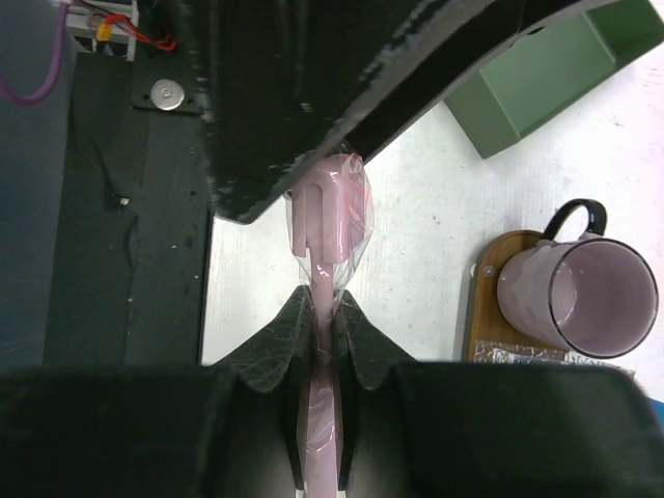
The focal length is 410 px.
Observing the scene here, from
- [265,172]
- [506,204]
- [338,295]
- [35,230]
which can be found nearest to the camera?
[265,172]

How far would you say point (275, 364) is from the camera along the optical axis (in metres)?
0.08

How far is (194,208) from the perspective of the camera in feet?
1.25

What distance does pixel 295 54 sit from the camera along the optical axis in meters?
0.08

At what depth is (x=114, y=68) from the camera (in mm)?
379

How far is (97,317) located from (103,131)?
6.73 inches

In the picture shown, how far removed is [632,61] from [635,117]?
64mm

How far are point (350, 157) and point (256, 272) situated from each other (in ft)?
0.94

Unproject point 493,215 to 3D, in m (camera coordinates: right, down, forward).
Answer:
(0.166, -0.033, 0.414)

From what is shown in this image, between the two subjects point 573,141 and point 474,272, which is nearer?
point 474,272

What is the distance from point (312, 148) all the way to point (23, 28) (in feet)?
1.45

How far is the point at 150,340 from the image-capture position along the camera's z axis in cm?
36.8

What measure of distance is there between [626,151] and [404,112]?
0.45 meters

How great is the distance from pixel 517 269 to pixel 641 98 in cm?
27.3

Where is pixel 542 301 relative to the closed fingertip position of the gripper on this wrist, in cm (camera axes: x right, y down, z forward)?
(16.0, 2.1, 15.2)

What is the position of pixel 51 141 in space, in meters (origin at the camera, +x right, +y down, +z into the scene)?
(-0.254, -0.097, 0.368)

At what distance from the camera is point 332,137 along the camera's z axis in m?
0.08

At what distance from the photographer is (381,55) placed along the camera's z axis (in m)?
0.07

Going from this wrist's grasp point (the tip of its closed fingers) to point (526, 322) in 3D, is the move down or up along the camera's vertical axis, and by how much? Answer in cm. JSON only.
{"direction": "down", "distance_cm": 4.2}

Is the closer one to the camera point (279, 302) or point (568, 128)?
point (279, 302)

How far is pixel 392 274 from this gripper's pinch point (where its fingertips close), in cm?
25.7

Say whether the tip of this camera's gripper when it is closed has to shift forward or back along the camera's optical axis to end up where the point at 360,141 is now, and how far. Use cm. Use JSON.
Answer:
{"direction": "back", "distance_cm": 2.9}

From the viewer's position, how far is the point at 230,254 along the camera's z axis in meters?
0.38

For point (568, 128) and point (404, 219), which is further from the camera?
point (568, 128)

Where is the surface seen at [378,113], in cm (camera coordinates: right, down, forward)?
(1.4, -3.8, 11.5)

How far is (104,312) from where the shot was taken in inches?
14.32

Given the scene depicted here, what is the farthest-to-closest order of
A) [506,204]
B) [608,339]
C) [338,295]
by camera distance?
[506,204]
[608,339]
[338,295]
